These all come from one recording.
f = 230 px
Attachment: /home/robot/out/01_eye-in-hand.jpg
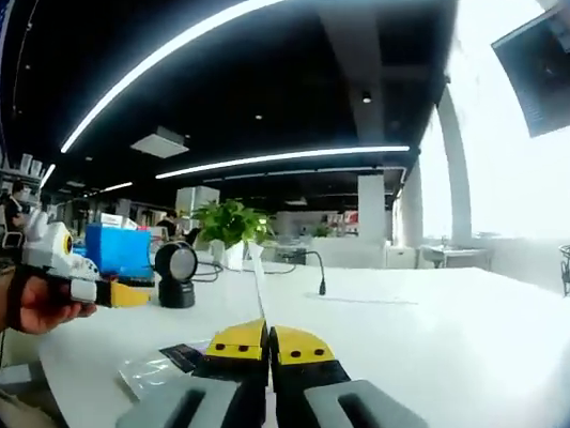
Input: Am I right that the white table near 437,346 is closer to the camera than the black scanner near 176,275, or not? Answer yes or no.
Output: yes
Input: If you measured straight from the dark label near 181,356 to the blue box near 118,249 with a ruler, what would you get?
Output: Estimated: 0.57 m.
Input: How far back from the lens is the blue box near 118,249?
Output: It's about 0.57 m away.
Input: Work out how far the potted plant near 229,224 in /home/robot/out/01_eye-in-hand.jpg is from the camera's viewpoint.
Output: Roughly 0.95 m from the viewpoint.
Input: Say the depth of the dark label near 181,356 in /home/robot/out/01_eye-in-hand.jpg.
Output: 0.19 m from the camera.
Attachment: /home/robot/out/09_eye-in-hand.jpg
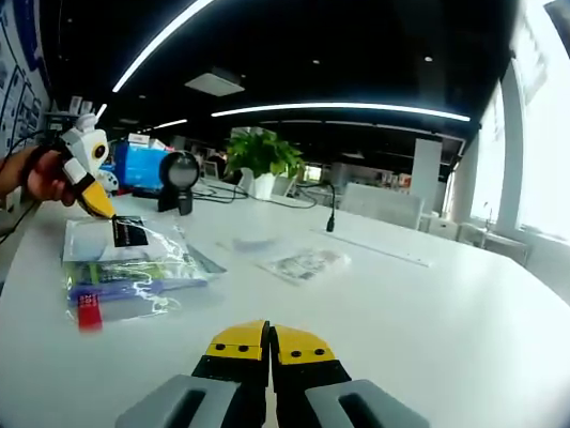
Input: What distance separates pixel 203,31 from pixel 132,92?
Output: Somewhere around 3.22 m.
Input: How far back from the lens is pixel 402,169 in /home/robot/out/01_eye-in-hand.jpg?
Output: 4.88 m from the camera.
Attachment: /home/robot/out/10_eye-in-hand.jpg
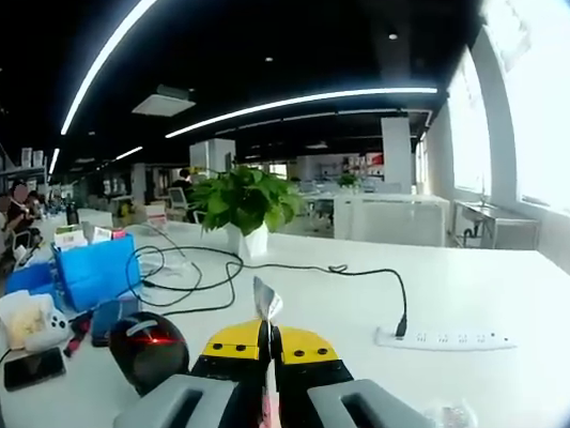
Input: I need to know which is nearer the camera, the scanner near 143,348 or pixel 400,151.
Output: It's the scanner near 143,348.
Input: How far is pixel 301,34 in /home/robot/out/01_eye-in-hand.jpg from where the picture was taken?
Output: Estimated at 1.77 m.
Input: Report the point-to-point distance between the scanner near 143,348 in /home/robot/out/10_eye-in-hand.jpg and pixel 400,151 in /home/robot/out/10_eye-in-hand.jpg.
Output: About 5.38 m apart.
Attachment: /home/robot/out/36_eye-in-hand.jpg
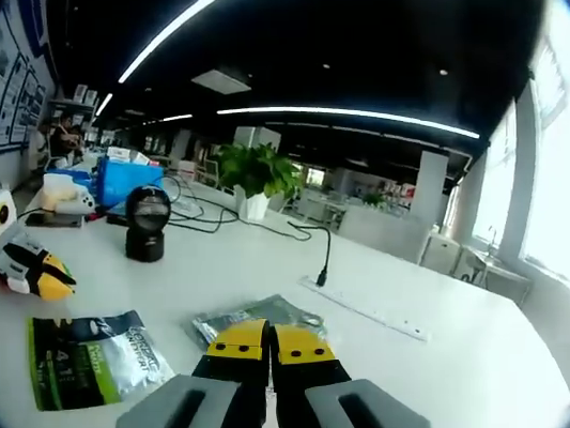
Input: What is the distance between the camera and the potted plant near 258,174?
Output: The camera is 0.85 m from the potted plant near 258,174.
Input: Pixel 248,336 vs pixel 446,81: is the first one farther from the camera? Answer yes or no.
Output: no
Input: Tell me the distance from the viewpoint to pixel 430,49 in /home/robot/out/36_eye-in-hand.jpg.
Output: About 1.61 m from the camera.
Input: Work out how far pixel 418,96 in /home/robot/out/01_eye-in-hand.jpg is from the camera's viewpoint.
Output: 2.51 m or so.
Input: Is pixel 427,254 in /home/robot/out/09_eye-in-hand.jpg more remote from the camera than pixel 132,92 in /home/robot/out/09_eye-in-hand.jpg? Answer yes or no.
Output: no
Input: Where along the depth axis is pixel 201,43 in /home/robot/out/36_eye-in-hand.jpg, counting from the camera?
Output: I'd estimate 2.57 m.
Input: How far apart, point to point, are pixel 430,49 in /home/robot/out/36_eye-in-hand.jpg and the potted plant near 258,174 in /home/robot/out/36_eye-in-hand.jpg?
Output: approx 2.51 m
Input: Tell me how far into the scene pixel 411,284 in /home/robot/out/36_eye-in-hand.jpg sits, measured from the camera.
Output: Maybe 0.58 m.
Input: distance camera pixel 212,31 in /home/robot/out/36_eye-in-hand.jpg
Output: Somewhere near 2.25 m.
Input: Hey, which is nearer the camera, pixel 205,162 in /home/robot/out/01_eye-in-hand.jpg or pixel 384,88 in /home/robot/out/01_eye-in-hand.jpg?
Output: Pixel 384,88 in /home/robot/out/01_eye-in-hand.jpg sits closer.
